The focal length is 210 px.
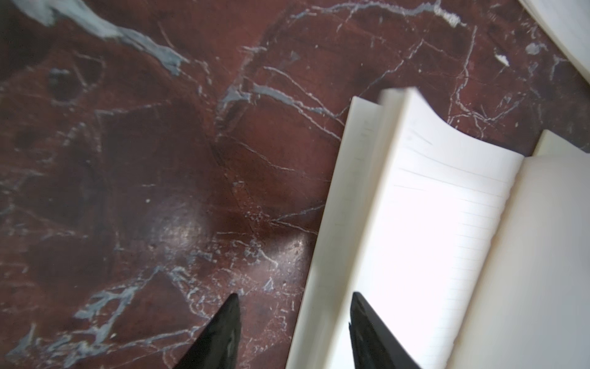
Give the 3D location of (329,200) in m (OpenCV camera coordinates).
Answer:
(0.021, 0.009, 0.128)

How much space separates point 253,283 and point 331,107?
0.108 metres

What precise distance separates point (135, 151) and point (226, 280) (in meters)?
0.080

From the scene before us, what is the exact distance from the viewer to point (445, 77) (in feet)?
0.432

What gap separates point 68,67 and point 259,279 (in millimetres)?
131

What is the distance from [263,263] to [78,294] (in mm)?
93

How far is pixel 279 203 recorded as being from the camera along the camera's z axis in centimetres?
12.1

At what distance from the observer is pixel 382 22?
0.115m

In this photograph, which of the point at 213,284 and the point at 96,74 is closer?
the point at 96,74

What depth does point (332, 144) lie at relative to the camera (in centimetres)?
12.2

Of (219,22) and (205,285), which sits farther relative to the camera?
(205,285)

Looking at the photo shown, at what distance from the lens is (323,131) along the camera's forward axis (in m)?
0.119

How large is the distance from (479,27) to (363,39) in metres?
0.083

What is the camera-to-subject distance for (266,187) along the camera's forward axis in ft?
0.383

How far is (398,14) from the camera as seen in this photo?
0.116 m

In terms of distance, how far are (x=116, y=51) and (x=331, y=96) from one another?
0.102 m

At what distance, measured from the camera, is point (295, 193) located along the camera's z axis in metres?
0.122

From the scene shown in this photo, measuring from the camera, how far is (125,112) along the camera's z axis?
9.4 cm

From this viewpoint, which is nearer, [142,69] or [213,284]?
[142,69]

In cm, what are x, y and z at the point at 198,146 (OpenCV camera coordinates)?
(-4.9, -1.8, 10.4)

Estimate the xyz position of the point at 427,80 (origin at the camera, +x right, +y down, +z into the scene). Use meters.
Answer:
(0.083, -0.061, 0.129)
